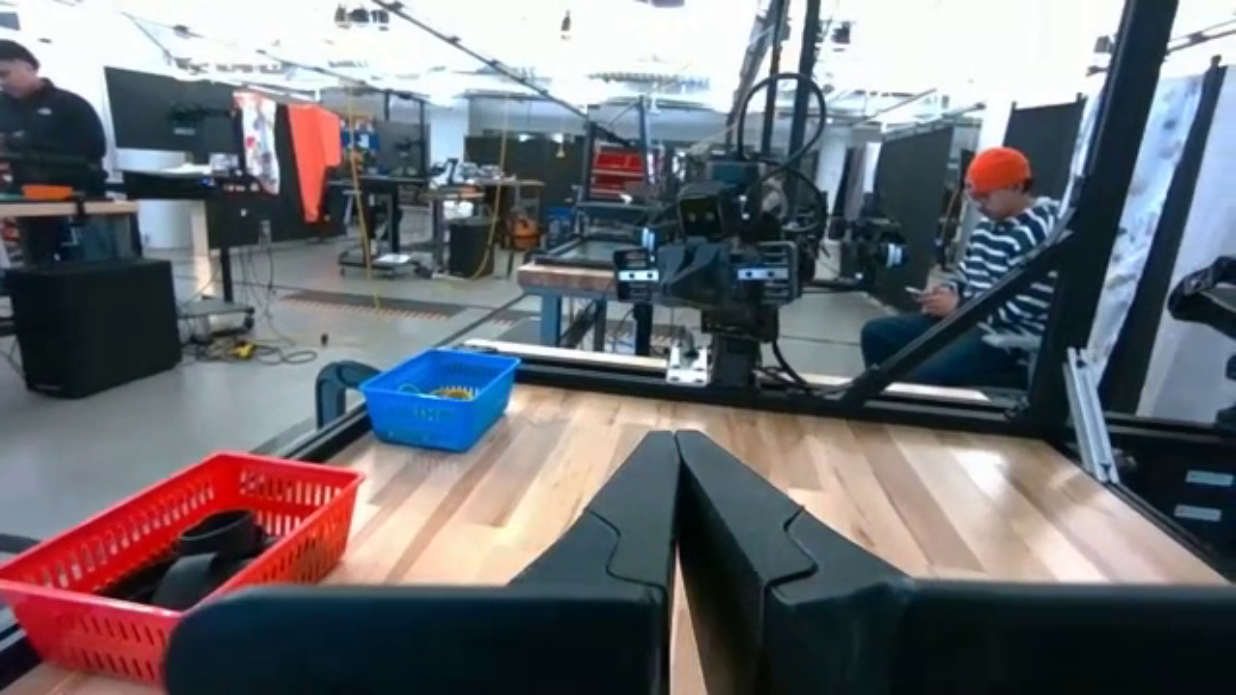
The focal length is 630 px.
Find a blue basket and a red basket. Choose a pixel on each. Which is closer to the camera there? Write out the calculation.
Blue basket: pixel (418, 417), depth ≈ 57.5 cm
Red basket: pixel (97, 634), depth ≈ 28.6 cm
Comparison: 28.6 < 57.5
Closer to the camera: red basket
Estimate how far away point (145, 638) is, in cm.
28.2
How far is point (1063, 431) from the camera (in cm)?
70.4
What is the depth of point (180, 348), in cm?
329.5
